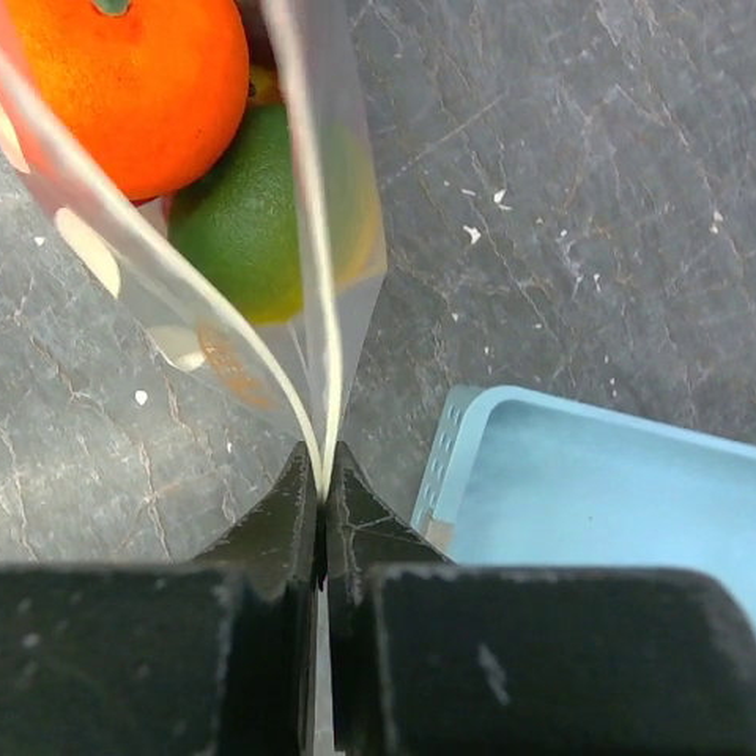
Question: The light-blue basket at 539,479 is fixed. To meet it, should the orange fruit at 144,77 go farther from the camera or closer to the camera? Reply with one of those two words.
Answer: farther

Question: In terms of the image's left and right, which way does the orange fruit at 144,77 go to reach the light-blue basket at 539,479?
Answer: right

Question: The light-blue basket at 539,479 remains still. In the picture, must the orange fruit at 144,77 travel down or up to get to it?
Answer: down

